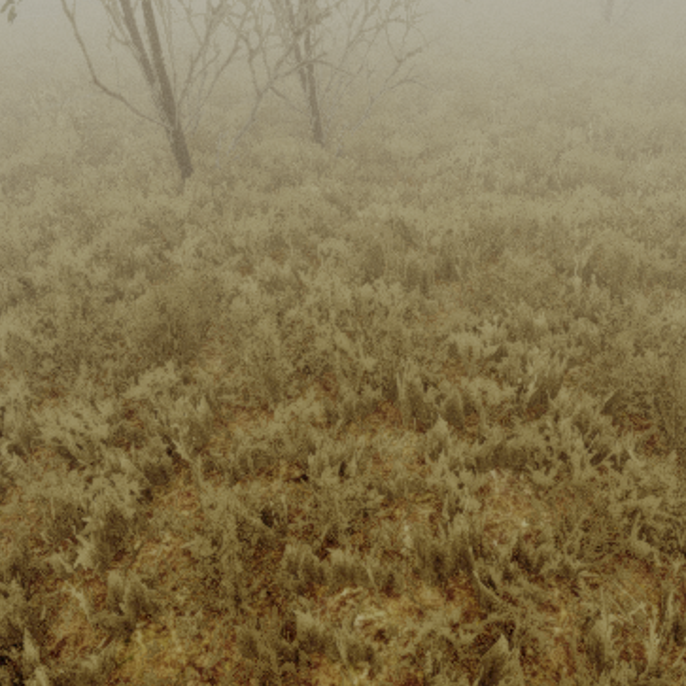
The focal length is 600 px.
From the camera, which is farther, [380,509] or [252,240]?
[252,240]

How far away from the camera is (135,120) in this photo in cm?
929

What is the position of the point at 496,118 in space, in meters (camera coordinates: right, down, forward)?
(2.37, -3.49, 8.90)

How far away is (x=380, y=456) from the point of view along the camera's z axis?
13.2 feet

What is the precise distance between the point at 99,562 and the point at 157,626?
0.44m

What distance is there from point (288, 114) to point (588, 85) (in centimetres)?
486

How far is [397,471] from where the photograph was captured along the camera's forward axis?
3.75 m

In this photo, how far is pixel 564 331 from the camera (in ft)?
15.1

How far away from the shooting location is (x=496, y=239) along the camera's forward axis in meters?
5.93

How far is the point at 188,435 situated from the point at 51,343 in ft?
4.71

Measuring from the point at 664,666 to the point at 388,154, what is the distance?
718 cm

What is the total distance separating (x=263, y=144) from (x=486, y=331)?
441cm

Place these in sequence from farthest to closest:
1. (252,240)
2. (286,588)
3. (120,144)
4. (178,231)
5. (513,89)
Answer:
(513,89), (120,144), (178,231), (252,240), (286,588)

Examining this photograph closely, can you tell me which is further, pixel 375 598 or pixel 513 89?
pixel 513 89

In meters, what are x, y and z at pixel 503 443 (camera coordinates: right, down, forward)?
(0.99, 0.59, 3.78)

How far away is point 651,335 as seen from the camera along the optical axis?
4352 millimetres

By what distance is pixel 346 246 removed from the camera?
18.6 feet

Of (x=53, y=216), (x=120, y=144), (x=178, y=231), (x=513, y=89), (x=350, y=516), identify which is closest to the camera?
(x=350, y=516)

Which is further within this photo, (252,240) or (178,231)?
(178,231)

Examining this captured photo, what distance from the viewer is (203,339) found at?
5.13 m

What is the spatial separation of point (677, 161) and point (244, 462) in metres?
6.34

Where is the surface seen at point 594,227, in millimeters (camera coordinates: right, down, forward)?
(2323, -1084, 5429)

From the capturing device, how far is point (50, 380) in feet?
14.8
